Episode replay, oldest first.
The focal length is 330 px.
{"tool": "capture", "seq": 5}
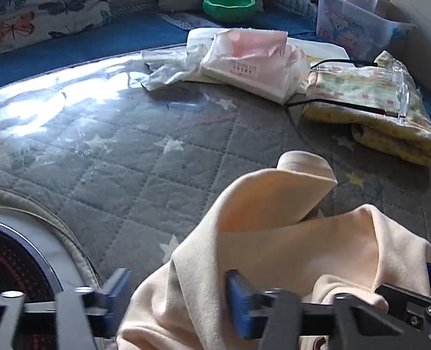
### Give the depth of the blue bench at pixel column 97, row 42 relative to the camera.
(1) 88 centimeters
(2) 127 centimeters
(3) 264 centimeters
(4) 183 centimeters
2

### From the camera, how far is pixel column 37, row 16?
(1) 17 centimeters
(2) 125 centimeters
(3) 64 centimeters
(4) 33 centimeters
2

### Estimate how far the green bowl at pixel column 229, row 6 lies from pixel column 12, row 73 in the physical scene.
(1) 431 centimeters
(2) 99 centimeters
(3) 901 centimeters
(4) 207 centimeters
2

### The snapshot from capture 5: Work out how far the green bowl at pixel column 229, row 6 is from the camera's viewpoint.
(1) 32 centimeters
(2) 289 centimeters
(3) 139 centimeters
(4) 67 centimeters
3

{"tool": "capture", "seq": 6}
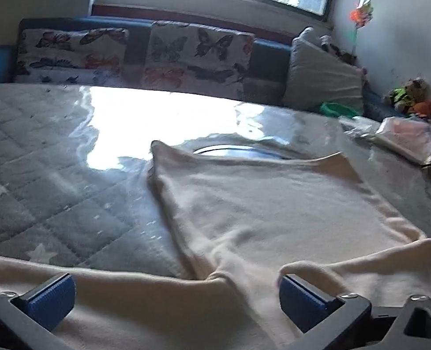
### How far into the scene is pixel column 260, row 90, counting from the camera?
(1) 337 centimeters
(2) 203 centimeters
2

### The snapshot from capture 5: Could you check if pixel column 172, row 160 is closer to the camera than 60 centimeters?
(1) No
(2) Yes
2

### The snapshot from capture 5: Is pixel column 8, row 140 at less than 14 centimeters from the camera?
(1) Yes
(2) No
2

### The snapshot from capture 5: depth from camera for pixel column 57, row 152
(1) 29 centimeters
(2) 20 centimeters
1

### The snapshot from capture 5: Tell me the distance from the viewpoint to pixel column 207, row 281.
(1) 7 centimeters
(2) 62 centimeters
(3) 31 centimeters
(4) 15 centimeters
4

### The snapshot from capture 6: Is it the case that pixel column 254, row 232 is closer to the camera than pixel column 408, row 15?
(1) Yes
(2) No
1

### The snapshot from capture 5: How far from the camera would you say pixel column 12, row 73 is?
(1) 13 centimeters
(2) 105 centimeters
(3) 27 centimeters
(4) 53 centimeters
2

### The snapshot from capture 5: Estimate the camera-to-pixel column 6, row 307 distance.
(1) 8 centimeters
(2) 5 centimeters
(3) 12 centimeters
1

